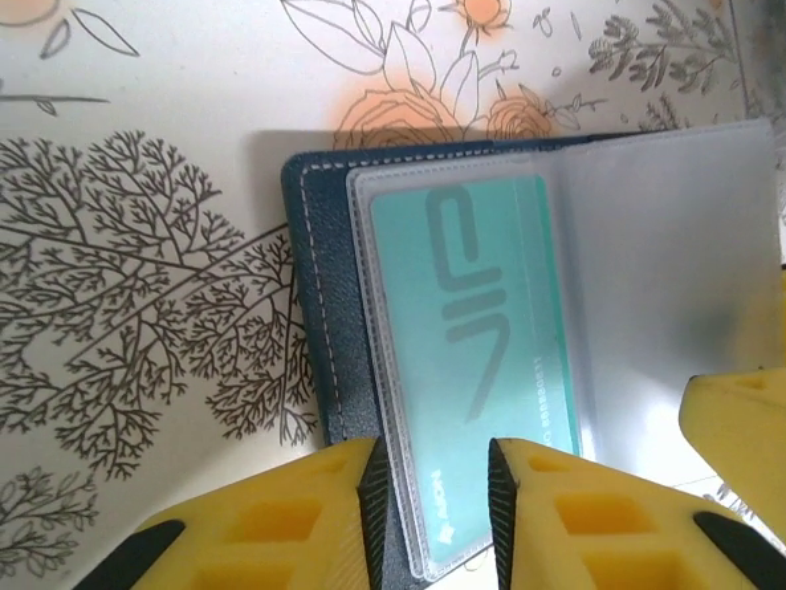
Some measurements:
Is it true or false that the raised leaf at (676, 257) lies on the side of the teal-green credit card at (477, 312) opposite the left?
true

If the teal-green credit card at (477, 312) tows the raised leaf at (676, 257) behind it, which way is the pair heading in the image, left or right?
left

